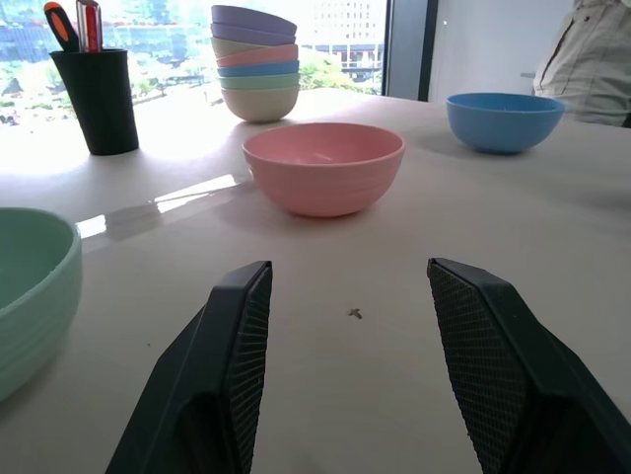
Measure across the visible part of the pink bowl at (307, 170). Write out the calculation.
True size ≈ 10.9 cm
Edge pixels: (252, 173), (398, 167)
Size in pixels = √((398 - 252)² + (173 - 167)²) = 146 px
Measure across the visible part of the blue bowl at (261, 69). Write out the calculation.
True size ≈ 11.6 cm
Edge pixels: (219, 74), (298, 66)
Size in pixels = √((298 - 219)² + (74 - 66)²) = 79 px
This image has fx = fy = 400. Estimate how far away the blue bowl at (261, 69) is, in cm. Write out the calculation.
Depth = focal length · true size / size in pixels = 400 · 11.6 / 79 = 58.7 cm
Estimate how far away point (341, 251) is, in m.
0.273
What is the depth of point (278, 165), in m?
0.274
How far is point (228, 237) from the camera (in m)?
0.300
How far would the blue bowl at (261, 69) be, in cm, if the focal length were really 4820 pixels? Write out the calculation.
Depth = focal length · true size / size in pixels = 4820 · 11.6 / 79 = 707.7 cm
